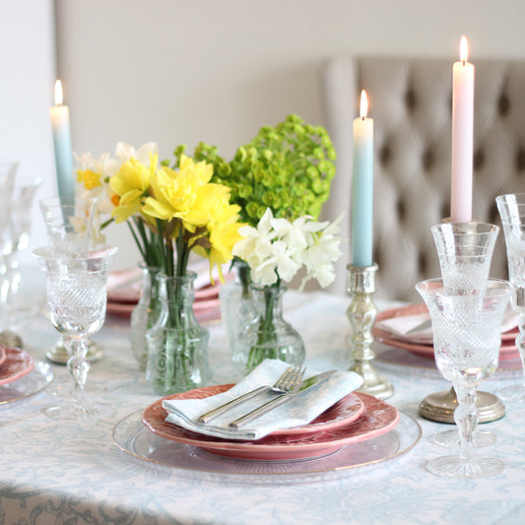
The distance from the camera to the crystal goblet at [465, 281] comes out to 1.26 m.
In this image, the depth of the blue candle at [361, 189] is roughly 1.43 m.
From the viewpoint of this photo, the clear glass charger at [260, 470] is 1.20 m away.
Relative to the camera, point [255, 335] is deeper than the folded napkin at [269, 421] by 0.26 m.
From the lens, the stacked plate at [286, 441] is about 1.22 m away.
